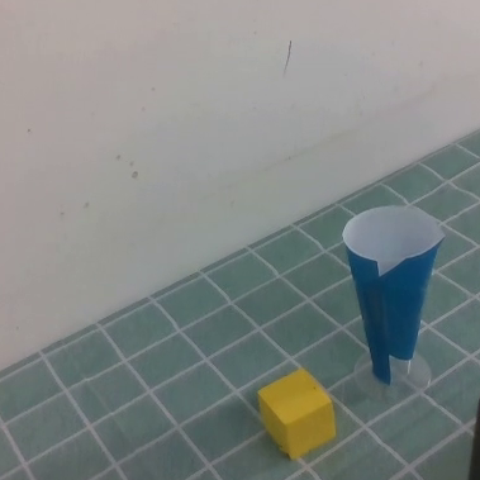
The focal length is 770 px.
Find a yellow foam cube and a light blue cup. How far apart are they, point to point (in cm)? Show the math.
Yellow foam cube: pixel (295, 407), depth ≈ 49.3 cm
Light blue cup: pixel (391, 242), depth ≈ 48.0 cm
Difference in the image plane ≈ 12.1 cm
Depth difference = 49.3 − 48.0 = 1.3 cm
Distance = √(difference in the image plane² + depth difference²) = √(12.1² + 1.3²) = 12.2 cm
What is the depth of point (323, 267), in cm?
66.8
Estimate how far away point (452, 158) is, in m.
0.785
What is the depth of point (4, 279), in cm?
58.1
